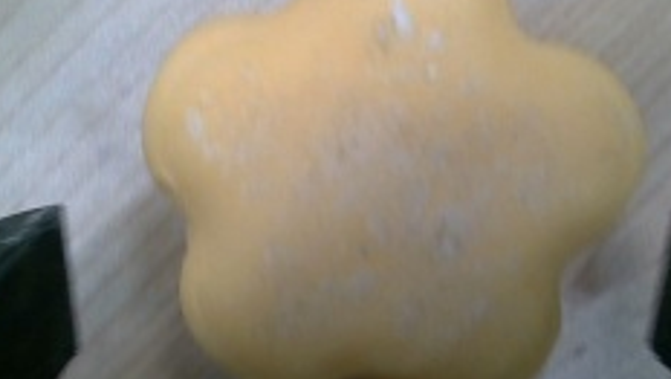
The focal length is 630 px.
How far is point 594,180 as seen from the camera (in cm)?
7.7

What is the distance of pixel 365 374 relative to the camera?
0.084 meters

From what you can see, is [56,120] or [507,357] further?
[56,120]

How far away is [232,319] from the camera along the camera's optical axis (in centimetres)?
8.1

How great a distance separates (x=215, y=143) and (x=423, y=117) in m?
0.027

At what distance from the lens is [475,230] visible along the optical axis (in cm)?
8.1

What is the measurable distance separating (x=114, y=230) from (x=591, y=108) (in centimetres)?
7.8

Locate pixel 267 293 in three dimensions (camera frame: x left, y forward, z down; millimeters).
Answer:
(9, 80, 13)

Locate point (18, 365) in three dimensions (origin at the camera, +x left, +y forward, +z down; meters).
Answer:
(0.038, 0.071, 0.021)

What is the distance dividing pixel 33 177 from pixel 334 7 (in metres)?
0.065

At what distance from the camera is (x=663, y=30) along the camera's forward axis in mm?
106

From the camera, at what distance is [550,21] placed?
105mm

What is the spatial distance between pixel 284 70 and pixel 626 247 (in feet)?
0.221

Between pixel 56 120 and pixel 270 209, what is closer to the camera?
pixel 270 209

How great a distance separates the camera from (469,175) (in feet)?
0.264

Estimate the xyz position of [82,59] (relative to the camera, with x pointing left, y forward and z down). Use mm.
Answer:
(43, 105, -22)

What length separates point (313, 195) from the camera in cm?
8.0

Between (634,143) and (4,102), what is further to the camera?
(4,102)

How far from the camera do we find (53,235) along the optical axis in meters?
0.080

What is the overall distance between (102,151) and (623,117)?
8.0 cm

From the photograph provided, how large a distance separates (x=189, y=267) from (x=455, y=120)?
40mm
